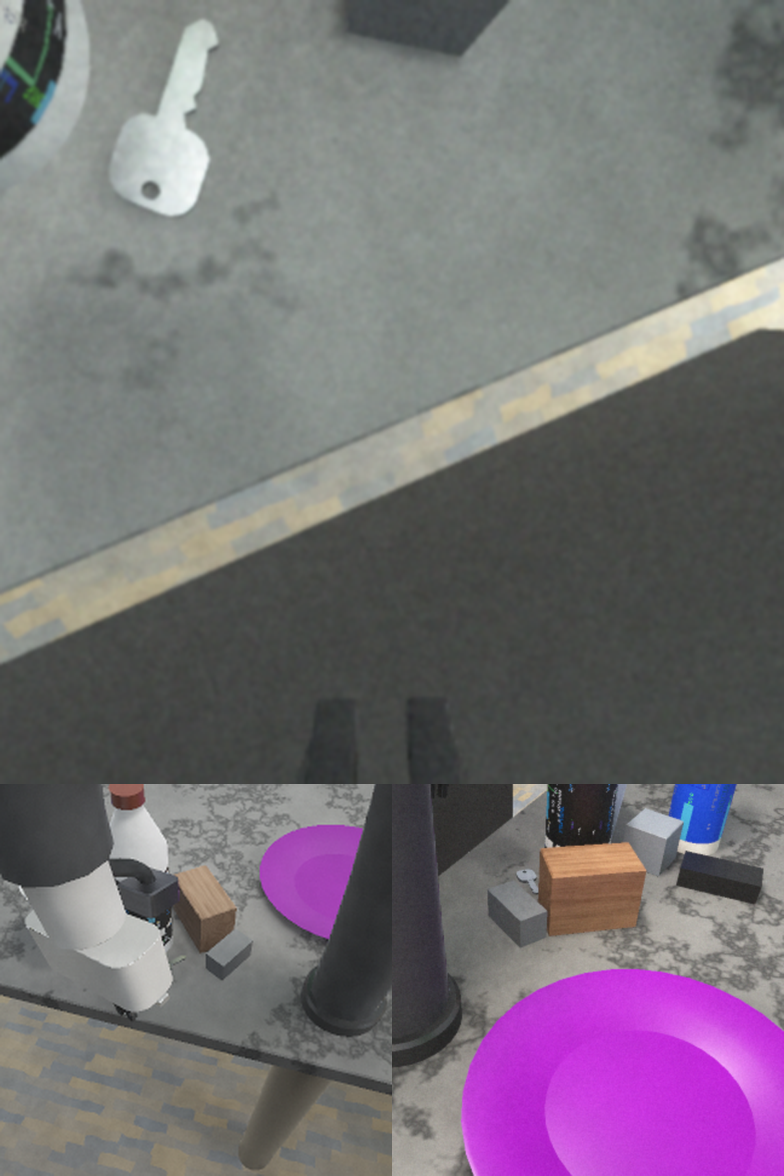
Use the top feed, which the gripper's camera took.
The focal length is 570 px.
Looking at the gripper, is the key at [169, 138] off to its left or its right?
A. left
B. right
A. left
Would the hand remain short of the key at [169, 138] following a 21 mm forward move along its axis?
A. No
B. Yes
B. Yes
